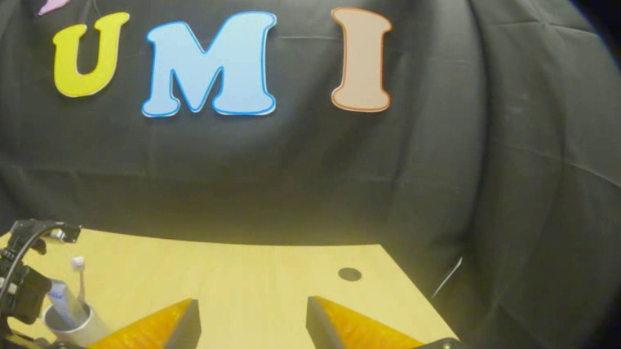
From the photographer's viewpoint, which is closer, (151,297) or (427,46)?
(151,297)

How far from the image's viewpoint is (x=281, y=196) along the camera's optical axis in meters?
0.667

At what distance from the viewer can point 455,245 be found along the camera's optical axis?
27.53 inches

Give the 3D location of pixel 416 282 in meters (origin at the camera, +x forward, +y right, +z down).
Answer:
(0.737, 0.362, 0.380)

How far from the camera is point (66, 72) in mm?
512

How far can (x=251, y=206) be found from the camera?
665mm

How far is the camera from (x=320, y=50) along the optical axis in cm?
59.1

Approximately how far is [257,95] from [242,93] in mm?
37

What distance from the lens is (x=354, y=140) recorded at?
65.8cm

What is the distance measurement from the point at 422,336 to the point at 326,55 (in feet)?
2.353

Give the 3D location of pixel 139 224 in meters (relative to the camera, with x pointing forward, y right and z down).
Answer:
(0.642, -0.501, 0.167)

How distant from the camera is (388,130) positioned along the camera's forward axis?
662 mm

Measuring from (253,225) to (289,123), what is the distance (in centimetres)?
31.7

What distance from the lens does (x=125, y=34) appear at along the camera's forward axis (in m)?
0.534

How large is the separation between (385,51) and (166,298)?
0.829m

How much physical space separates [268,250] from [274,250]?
17mm

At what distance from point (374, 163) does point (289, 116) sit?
26.0 cm

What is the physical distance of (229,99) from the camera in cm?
60.0

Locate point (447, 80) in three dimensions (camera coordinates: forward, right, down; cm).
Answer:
(61.7, 39.5, -29.5)

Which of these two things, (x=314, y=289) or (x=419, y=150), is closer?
(x=314, y=289)

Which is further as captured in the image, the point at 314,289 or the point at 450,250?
the point at 450,250
